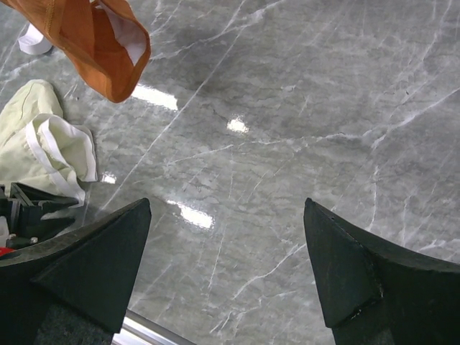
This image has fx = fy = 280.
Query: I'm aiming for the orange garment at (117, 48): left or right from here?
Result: Left.
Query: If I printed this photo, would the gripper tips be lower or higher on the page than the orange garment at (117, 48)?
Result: Lower.
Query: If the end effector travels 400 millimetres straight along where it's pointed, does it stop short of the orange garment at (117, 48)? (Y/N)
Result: N.
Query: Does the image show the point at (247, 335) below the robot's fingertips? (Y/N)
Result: Y.
